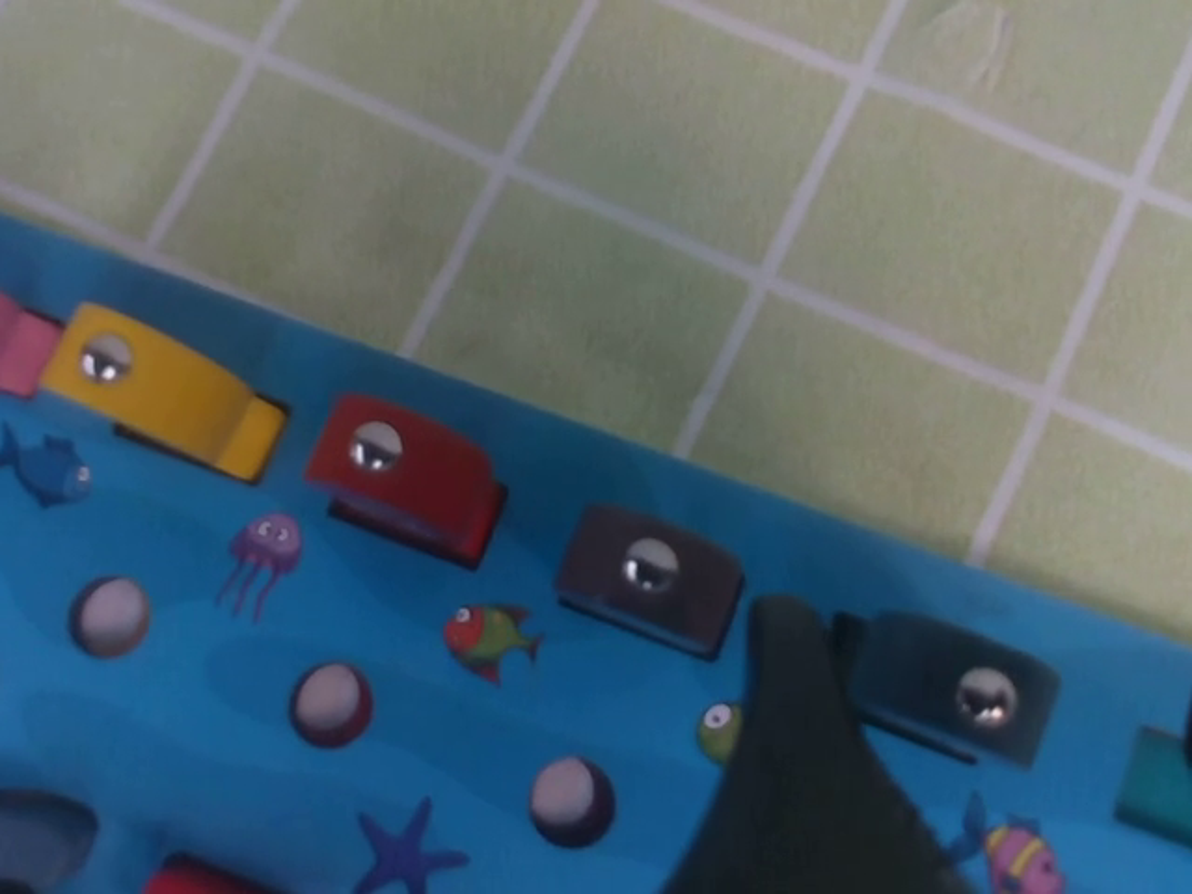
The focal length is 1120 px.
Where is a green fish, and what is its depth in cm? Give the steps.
Pixel: (481, 632)
Endpoints: (458, 660), (528, 613)
Size in the image = √((528 - 458)² + (660 - 613)²) = 84 px
Real size ≈ 1.3 cm
Distance from the camera = focal length · real size / size in the image = 1120 · 1.3 / 84 = 17.3 cm
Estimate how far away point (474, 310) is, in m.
0.194
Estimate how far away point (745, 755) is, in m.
0.081
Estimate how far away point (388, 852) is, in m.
0.170
